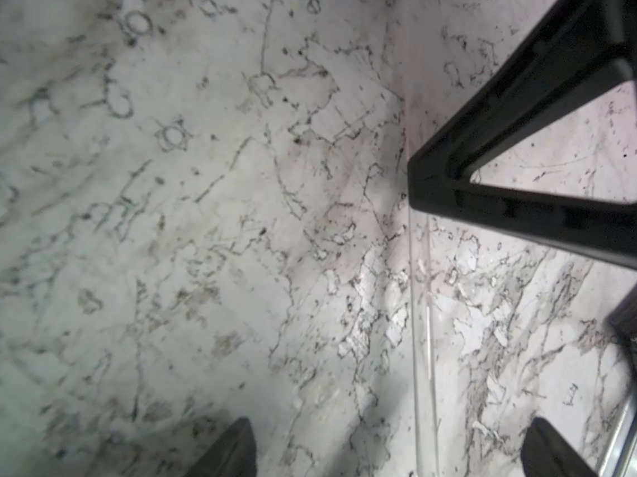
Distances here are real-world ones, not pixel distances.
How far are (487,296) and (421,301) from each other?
0.103 feet

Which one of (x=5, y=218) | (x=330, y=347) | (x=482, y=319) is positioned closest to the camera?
(x=5, y=218)

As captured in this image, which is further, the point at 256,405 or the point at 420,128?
the point at 420,128

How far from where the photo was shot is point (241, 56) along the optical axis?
108mm

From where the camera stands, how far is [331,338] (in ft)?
0.37

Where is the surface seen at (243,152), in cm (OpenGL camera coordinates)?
(-1.9, 2.2, -10.7)

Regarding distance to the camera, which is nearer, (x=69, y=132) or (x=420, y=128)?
(x=69, y=132)

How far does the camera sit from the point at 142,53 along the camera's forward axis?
0.10m

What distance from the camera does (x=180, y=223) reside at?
0.10 meters

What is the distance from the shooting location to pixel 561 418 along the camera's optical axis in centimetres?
14.6

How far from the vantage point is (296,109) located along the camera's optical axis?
11.3cm

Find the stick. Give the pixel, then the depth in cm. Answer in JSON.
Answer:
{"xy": [424, 347], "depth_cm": 12.4}

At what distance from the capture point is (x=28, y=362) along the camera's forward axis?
91 mm

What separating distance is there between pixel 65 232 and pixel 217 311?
0.04m

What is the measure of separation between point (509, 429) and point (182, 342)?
0.396ft

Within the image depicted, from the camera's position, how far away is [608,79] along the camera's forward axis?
0.254ft

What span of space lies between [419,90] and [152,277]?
3.91 inches

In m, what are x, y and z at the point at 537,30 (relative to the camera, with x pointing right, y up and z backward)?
(0.048, 0.043, -0.074)
